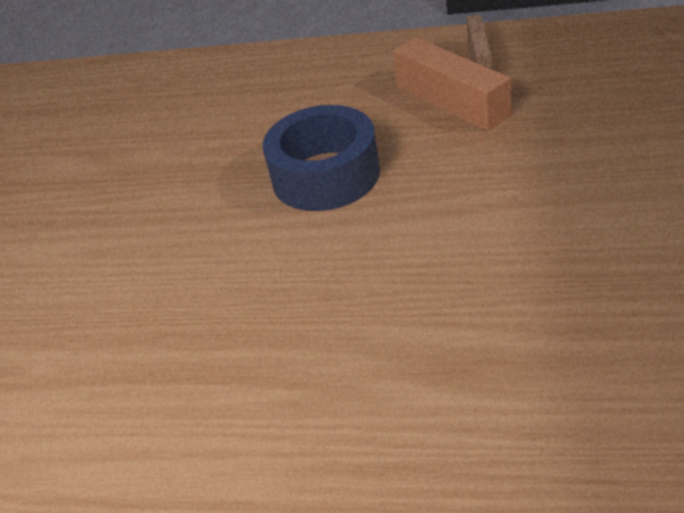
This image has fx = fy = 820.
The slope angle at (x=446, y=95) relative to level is 90°.
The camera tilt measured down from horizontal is 43°.
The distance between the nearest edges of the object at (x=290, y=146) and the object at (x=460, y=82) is 10.0 cm.
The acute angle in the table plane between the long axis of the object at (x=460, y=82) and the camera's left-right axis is 51°.
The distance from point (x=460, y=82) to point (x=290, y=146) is 18.4 cm.
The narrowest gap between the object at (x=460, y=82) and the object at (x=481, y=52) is 2.0 cm.
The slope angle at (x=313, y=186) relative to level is 90°.
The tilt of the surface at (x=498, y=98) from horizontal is 90°.
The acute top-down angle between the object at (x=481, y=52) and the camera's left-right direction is 90°.
